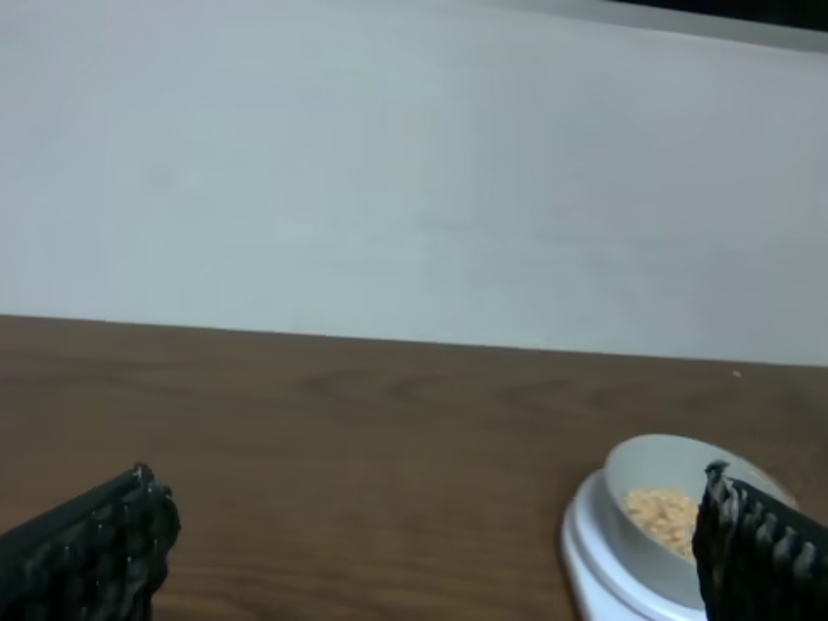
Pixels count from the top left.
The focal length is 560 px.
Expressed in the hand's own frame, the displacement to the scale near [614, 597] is 106 millimetres right, 234 millimetres down and 158 millimetres forward.
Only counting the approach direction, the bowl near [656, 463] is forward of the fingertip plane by 237 millimetres.
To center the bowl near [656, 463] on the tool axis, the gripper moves 151 millimetres right and 198 millimetres down.
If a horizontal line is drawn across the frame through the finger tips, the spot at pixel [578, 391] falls above it.
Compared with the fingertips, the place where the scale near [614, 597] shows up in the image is lower.
